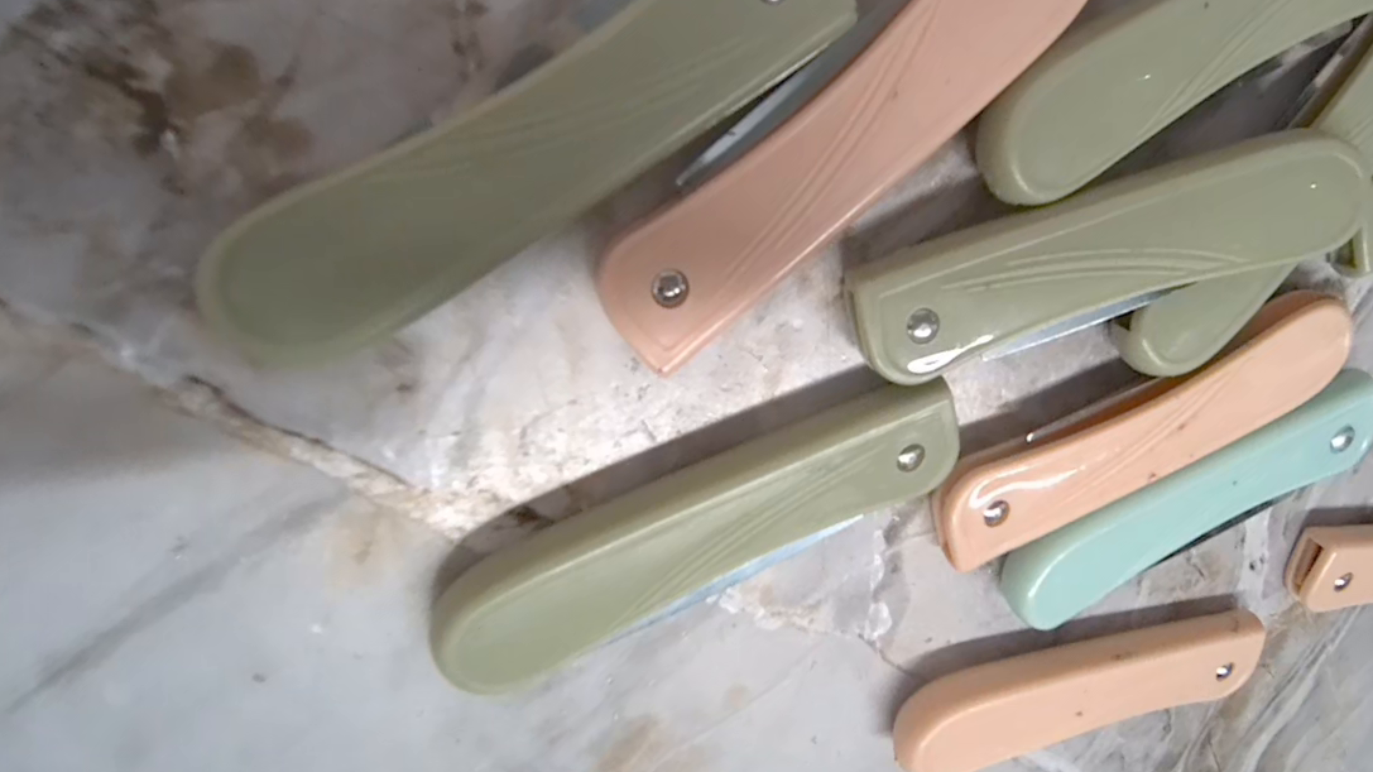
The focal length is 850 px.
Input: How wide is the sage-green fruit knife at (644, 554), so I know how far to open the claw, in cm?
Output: 2.1
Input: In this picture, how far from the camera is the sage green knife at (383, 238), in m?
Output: 0.115
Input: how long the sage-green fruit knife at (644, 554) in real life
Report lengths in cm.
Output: 9.6
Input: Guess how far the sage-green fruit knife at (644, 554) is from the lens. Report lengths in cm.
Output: 14.5
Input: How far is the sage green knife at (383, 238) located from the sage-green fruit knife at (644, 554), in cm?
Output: 6.3
